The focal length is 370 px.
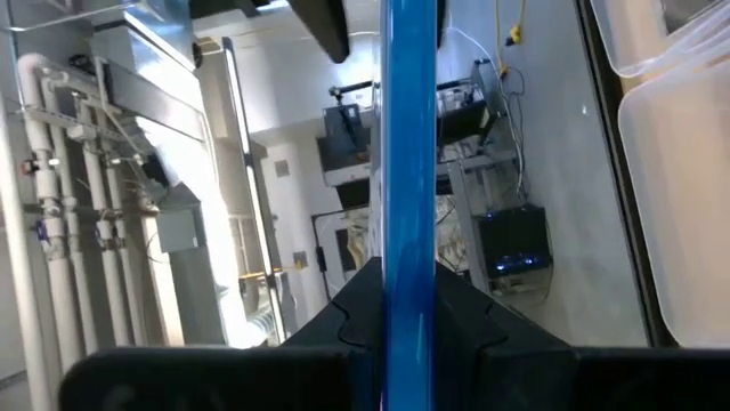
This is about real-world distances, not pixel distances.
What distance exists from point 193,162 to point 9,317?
1.60 m

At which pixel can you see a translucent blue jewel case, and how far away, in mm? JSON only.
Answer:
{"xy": [407, 171], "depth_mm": 82}

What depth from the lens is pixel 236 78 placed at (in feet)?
12.29

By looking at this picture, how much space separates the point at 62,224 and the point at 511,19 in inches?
125.98

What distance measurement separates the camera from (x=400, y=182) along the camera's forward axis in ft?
0.27

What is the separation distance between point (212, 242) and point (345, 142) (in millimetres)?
1423

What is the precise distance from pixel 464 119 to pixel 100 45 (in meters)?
2.98

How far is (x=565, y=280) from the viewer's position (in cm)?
260.7

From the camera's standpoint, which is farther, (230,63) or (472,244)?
(230,63)

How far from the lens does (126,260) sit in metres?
2.54

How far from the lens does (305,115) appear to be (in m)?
3.79

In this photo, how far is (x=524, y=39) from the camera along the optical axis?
8.152 feet

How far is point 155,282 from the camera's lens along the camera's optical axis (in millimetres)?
2802

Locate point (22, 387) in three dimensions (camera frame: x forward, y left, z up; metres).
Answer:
(1.947, 1.839, -0.940)

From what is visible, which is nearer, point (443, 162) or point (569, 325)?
point (569, 325)

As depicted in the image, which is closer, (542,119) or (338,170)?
(542,119)

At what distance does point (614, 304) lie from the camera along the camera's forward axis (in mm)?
2080

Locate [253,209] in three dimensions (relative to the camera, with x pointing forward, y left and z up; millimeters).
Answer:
(3523, 1095, 8)
